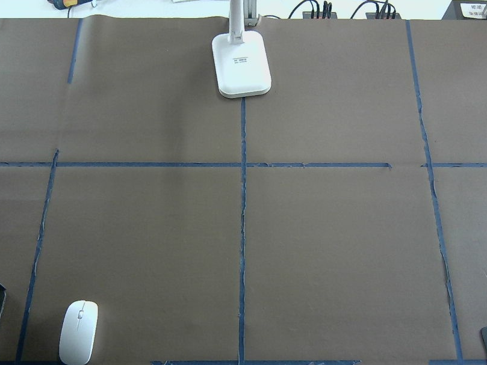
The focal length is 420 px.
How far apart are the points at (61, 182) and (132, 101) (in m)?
0.239
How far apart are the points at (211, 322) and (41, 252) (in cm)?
36.6
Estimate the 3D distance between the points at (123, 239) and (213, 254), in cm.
18.5
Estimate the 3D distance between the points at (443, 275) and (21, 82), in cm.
102.1
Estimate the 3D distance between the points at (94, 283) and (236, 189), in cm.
33.8
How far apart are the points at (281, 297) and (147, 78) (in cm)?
59.2
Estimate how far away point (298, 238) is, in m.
0.844
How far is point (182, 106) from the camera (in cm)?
95.0
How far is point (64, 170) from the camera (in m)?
0.892
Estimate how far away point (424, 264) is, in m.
0.825
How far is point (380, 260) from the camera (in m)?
0.828
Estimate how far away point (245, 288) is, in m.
0.808
